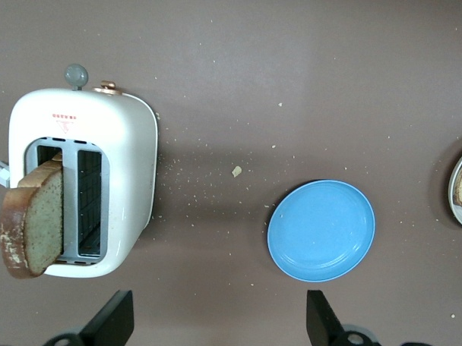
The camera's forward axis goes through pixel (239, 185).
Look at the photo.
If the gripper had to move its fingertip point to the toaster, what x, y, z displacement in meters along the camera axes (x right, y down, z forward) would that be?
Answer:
[-0.135, -0.123, 0.147]
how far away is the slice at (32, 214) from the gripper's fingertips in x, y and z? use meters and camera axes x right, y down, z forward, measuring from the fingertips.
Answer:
[-0.183, -0.035, 0.108]
